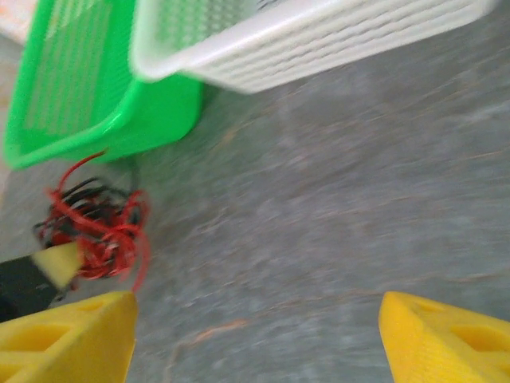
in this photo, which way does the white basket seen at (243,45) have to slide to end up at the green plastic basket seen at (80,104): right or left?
Left.
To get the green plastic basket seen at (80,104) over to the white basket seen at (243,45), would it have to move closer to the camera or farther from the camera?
Closer.
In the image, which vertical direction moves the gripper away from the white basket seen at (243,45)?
Down.
